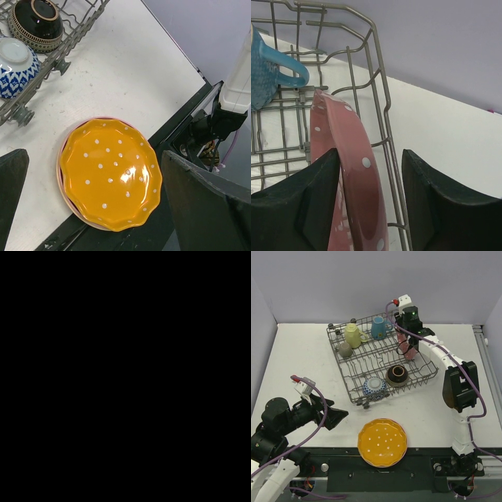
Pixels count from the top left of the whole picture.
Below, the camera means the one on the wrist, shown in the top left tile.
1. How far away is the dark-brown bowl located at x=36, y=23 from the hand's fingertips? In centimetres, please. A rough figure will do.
~36 centimetres
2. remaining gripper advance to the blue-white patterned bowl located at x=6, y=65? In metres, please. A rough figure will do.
~0.22 metres
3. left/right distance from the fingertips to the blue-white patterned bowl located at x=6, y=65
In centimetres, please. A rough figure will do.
left 15 centimetres
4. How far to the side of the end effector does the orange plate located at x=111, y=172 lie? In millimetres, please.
right 20 millimetres
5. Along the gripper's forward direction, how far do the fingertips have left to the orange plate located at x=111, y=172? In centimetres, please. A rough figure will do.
~11 centimetres
